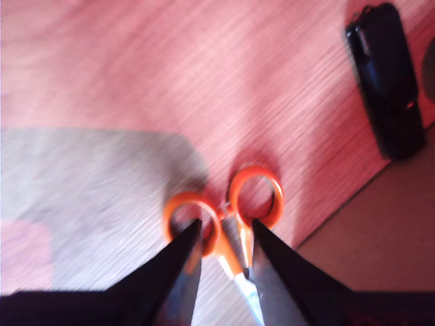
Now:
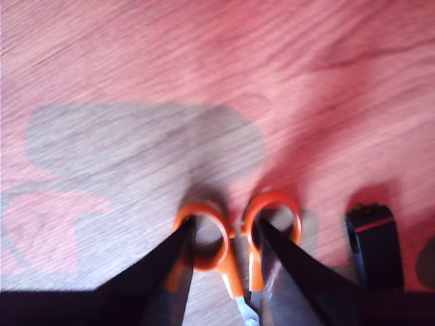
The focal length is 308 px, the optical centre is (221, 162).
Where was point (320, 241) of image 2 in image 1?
[327, 70]
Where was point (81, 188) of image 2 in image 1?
[41, 49]
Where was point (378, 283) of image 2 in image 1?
[395, 96]
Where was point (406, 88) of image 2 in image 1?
out of view
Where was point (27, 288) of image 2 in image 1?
[8, 208]
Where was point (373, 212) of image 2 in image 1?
[375, 11]
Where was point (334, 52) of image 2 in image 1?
out of view
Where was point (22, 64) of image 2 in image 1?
out of view
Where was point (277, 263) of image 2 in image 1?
on the gripper
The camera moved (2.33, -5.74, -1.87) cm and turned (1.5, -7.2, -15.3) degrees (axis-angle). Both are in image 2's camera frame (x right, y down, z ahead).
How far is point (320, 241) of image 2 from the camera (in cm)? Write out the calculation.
Match in image 1: (327, 70)
Lens distortion: small
With the camera's turn undone = (327, 70) rotated by (-1.5, 7.2, 15.3) degrees = (392, 112)
Disparity in y = 112 - 241 = -129 px
Pixels from centre = 112 - 162 = -50 px
Depth = (focal length * move down - pixels from centre * move ahead) / disparity = (308 * (-5.74) - (-50) * (-1.87)) / (-129) = (-1767.92 - 93.5) / (-129) = -1861.42 / (-129) = 14.4 cm
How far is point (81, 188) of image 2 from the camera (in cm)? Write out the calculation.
Match in image 1: (41, 49)
Lens distortion: small
With the camera's turn undone = (41, 49) rotated by (-1.5, 7.2, 15.3) degrees = (123, 28)
Disparity in y = 28 - 188 = -160 px
Pixels from centre = 28 - 162 = -134 px
Depth = (focal length * move down - pixels from centre * move ahead) / disparity = (308 * (-5.74) - (-134) * (-1.87)) / (-160) = (-1767.92 - 250.58) / (-160) = -2018.5 / (-160) = 12.6 cm
